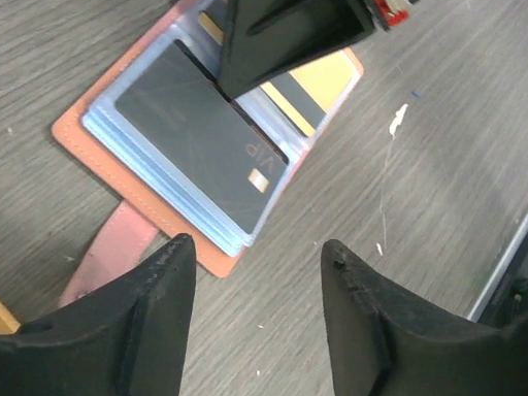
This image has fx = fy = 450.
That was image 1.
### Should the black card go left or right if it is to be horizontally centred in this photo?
right

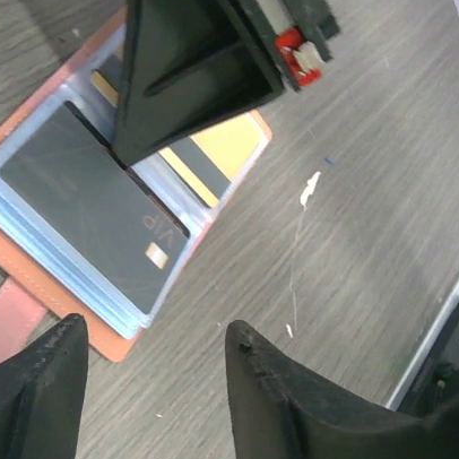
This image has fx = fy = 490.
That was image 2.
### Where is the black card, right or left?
left

